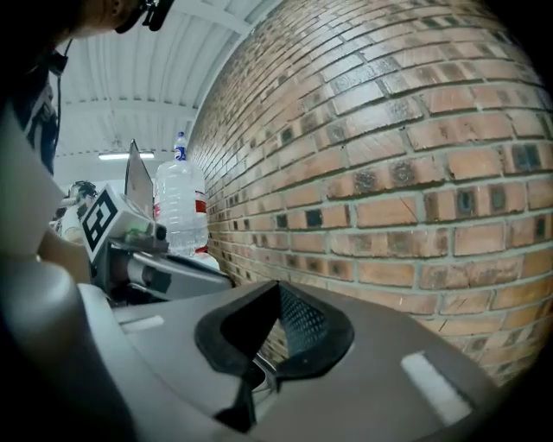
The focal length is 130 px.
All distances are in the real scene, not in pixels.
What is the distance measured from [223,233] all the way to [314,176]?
631mm

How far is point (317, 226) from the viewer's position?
29.9 centimetres

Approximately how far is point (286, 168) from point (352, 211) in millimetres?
207

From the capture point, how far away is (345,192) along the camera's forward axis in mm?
246

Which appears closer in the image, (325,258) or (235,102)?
(325,258)

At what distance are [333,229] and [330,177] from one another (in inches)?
4.42

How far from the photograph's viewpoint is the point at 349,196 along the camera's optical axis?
0.24 m

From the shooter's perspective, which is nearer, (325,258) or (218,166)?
(325,258)

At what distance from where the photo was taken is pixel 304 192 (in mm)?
315

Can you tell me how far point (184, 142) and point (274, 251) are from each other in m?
0.70

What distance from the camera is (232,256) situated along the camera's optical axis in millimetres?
664

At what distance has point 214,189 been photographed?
771mm

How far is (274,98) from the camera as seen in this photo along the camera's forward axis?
1.129ft

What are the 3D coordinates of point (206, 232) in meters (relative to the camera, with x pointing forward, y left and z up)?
(0.558, 0.346, -0.063)

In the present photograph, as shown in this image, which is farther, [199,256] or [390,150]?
[199,256]

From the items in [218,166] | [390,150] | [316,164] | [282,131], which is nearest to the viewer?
[390,150]

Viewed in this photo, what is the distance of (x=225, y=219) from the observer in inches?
27.02

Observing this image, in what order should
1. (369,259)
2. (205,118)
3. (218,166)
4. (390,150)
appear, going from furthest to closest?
(205,118)
(218,166)
(369,259)
(390,150)

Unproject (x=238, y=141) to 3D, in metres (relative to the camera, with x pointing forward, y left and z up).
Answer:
(0.521, 0.190, 0.350)

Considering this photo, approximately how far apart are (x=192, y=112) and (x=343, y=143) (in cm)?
237.6

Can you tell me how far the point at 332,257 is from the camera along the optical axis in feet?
0.91

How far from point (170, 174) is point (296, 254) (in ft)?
1.94

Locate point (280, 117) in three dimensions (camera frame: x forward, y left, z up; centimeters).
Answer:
(33.9, 0.0, 30.8)
